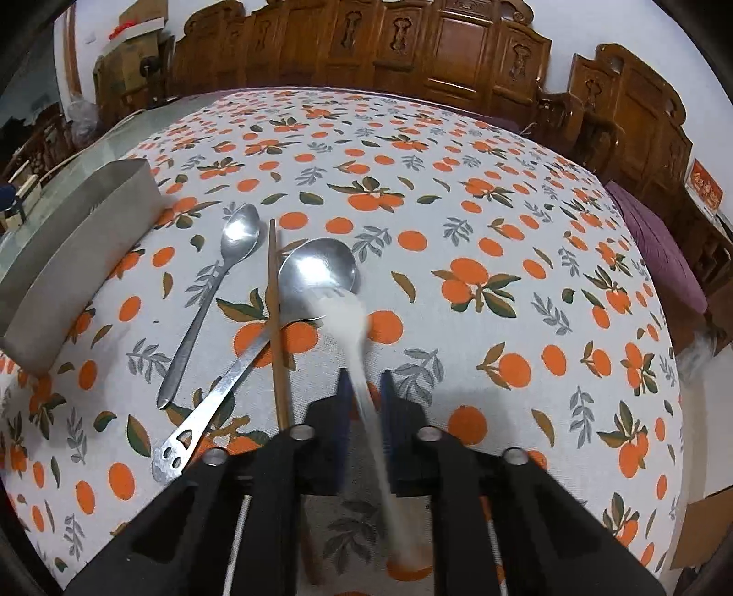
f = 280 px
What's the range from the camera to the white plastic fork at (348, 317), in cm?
14.7 cm, roughly.
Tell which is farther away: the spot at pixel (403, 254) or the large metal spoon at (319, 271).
the spot at pixel (403, 254)
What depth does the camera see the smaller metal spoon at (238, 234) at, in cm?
Maybe 16.4 cm.
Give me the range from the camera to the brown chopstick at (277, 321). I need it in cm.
Around 14.5 cm.
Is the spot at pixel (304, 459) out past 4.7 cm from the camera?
yep
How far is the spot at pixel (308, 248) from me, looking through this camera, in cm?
I'd say 15.3 cm.
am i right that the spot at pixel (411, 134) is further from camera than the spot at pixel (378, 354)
yep
